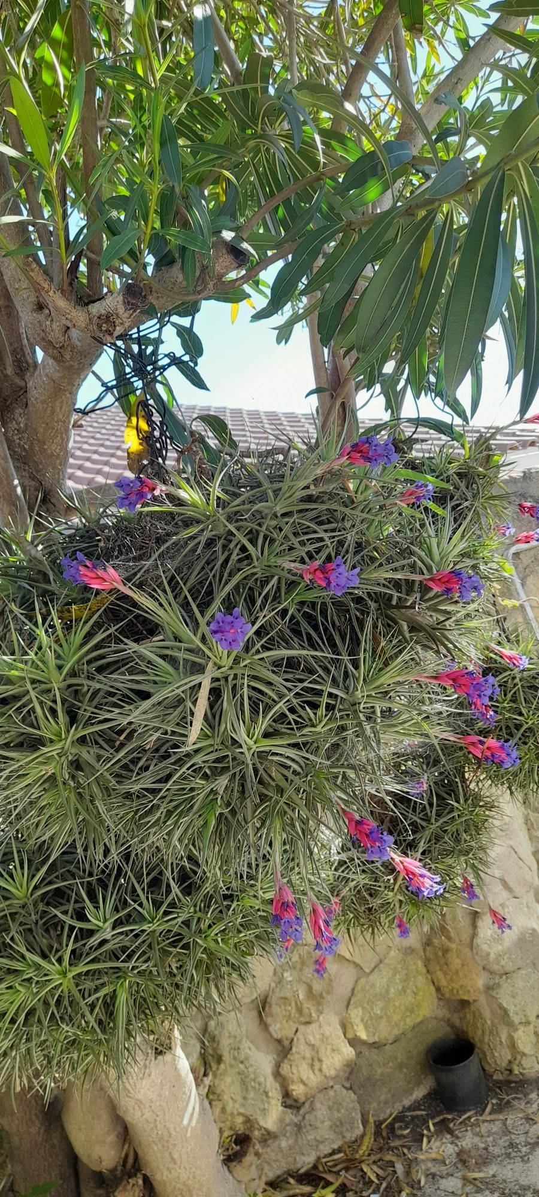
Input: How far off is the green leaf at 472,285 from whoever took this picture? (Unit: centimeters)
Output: 64.0cm
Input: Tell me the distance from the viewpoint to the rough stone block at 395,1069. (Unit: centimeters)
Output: 162.8cm
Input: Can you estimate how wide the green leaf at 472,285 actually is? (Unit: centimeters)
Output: 2.5cm
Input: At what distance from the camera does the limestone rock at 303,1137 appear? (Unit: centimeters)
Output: 150.2cm
